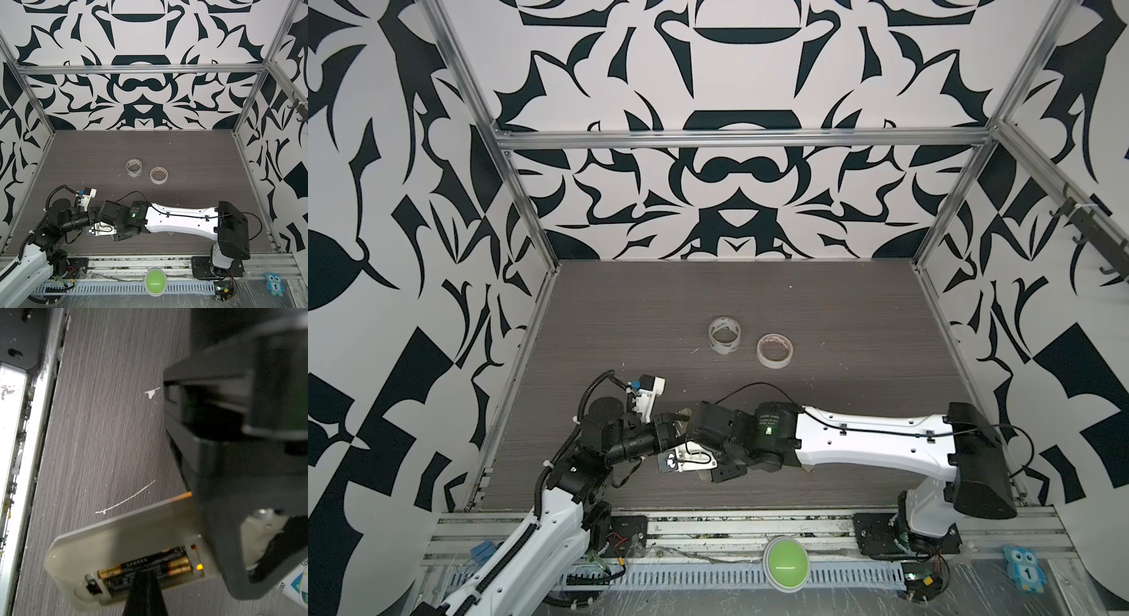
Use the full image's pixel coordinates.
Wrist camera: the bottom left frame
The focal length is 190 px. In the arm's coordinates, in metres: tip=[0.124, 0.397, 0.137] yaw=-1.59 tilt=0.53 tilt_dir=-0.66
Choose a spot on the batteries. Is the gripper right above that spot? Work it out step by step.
Batteries: pixel (150, 564)
Going straight down, the gripper lands at: (139, 576)
Offset right in the picture ~ 0.003 m
Offset up in the picture ~ 0.009 m
Picture right, in the arm's axes = (cos(yaw), sin(yaw)) = (cos(-1.59), sin(-1.59)) = (-0.019, -1.000)
Picture up, in the arm's axes = (-sin(yaw), cos(yaw)) = (1.000, -0.019)
Move = offset right * picture right + offset up * picture up = 0.003 * (-0.019, -1.000) + 0.009 * (1.000, -0.019) = (0.009, -0.003) m
Target = tip + move = (0.124, 0.397) + (0.009, -0.003) = (0.133, 0.394) m
Length of the move = sqrt(0.009**2 + (-0.003)**2) = 0.009 m
Lined up (within 0.02 m)? 0.009 < 0.02, so yes
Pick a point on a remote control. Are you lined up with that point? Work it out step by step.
Remote control: pixel (121, 539)
Going straight down, the gripper lands at: (139, 576)
Offset right in the picture ~ -0.011 m
Offset up in the picture ~ 0.022 m
Picture right, in the arm's axes = (cos(yaw), sin(yaw)) = (cos(-1.59), sin(-1.59)) = (-0.019, -1.000)
Picture up, in the arm's axes = (-sin(yaw), cos(yaw)) = (1.000, -0.019)
Move = offset right * picture right + offset up * picture up = -0.011 * (-0.019, -1.000) + 0.022 * (1.000, -0.019) = (0.022, 0.011) m
Target = tip + move = (0.124, 0.397) + (0.022, 0.011) = (0.146, 0.408) m
Length of the move = sqrt(0.022**2 + 0.011**2) = 0.025 m
Lined up (within 0.02 m)? 0.025 >= 0.02, so no
